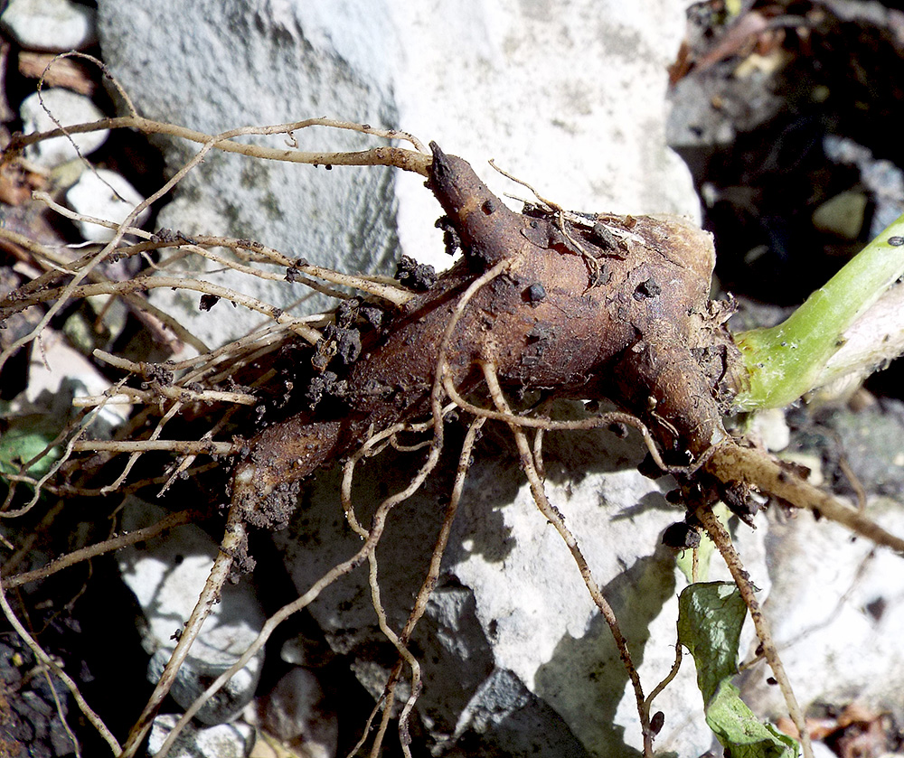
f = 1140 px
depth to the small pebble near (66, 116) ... 19 centimeters
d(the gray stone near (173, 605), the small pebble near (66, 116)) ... 8 centimeters
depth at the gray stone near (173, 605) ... 17 centimeters
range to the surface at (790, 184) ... 23 centimeters
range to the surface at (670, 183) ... 19 centimeters
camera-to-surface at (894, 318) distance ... 17 centimeters
